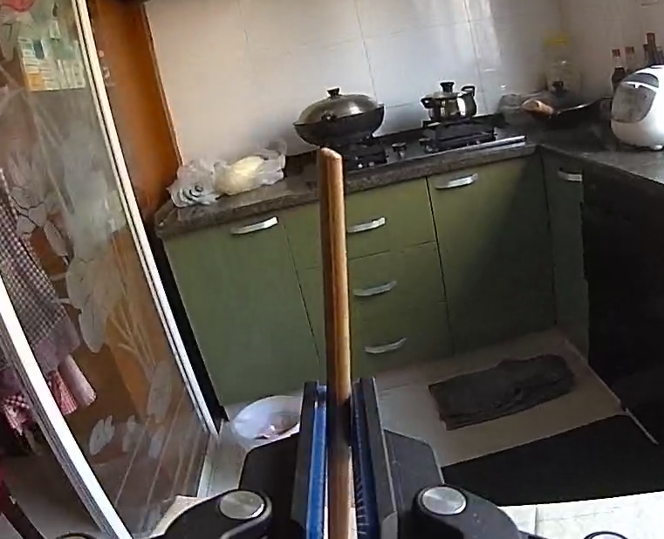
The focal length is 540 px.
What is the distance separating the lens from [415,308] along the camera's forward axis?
1.82 m

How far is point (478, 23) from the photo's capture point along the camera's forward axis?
200.3 cm

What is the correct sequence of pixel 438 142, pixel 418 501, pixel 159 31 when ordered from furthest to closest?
1. pixel 159 31
2. pixel 438 142
3. pixel 418 501

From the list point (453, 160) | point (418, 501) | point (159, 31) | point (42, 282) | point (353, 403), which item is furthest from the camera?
point (159, 31)

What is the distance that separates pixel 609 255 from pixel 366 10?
1.34 metres

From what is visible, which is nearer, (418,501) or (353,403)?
(418,501)

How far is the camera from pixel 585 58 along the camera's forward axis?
1910mm

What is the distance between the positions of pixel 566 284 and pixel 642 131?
2.055ft

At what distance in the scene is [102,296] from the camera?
1.25m

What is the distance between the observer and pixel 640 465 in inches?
48.23

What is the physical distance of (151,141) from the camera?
1880mm

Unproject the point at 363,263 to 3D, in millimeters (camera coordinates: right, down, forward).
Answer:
(102, -18, 1745)

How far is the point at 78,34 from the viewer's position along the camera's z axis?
1.33 metres

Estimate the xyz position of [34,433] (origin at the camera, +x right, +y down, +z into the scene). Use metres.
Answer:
(-1.224, 0.673, 1.901)

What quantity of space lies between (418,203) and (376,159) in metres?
0.23

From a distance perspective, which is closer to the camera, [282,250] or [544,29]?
[282,250]

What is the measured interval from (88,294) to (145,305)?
0.37 meters

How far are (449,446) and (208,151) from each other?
4.765 ft

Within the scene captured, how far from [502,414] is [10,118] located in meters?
1.61

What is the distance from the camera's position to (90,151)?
1.33m

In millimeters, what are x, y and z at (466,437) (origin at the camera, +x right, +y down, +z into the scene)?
(421, 525, 1593)

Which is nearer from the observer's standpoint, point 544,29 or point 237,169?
point 237,169

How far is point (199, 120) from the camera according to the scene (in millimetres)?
2082
